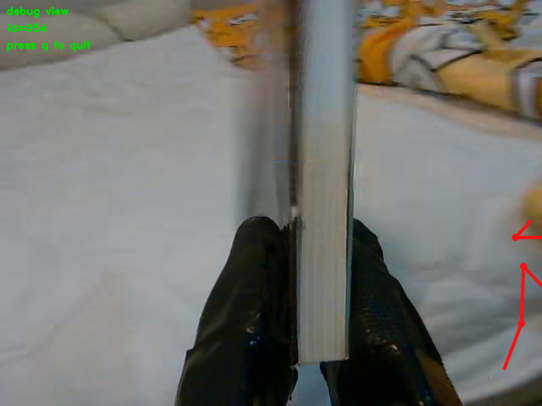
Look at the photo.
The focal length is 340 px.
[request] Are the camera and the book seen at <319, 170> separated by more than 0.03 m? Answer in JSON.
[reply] {"value": true}
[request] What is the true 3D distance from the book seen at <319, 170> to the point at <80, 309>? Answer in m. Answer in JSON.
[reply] {"value_m": 0.320}
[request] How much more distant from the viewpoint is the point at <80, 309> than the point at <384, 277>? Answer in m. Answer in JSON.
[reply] {"value_m": 0.241}
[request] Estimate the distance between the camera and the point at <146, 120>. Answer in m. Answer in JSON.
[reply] {"value_m": 0.592}
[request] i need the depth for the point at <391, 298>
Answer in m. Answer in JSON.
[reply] {"value_m": 0.063}
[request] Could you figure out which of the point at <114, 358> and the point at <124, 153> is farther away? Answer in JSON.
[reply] {"value": "point at <124, 153>"}
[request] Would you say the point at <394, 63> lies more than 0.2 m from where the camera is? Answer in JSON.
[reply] {"value": true}
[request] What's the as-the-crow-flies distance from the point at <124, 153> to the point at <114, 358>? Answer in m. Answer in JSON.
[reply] {"value_m": 0.320}
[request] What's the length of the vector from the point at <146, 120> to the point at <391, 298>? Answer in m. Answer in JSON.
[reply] {"value_m": 0.599}
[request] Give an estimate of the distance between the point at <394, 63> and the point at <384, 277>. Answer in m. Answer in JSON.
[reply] {"value_m": 0.534}
